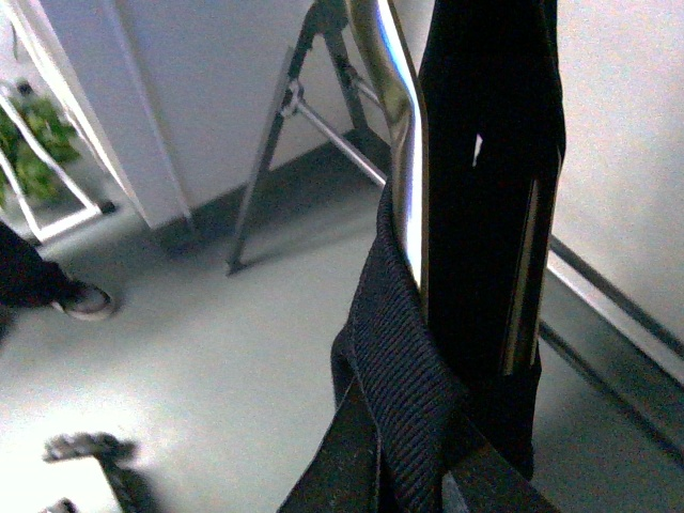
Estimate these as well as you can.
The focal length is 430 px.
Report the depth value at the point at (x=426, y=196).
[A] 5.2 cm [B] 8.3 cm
[B]
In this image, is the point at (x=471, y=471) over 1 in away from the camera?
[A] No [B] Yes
[B]
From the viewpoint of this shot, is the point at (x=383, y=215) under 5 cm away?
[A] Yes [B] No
[B]
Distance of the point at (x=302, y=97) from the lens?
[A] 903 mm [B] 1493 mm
[A]
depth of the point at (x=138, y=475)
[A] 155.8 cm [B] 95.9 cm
[B]
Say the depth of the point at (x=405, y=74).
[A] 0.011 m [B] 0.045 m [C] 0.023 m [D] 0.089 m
[D]
